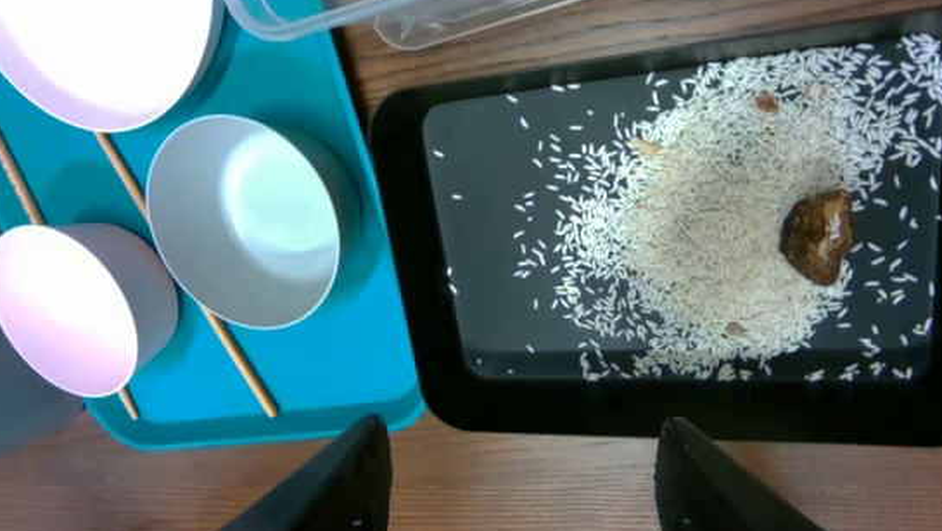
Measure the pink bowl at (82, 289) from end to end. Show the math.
Real size ~ 11.7 cm
Endpoints: (13, 230), (145, 362)
Apparent size = sqrt((145 - 13)**2 + (362 - 230)**2) = 187 px
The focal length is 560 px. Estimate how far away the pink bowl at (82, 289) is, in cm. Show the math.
Distance = focal length * real size / apparent size = 560 * 11.7 / 187 = 35.0 cm
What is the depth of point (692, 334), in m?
0.302
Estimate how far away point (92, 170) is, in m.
0.376
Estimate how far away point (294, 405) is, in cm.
39.2
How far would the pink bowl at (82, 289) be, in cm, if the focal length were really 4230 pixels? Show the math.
Distance = focal length * real size / apparent size = 4230 * 11.7 / 187 = 264.7 cm
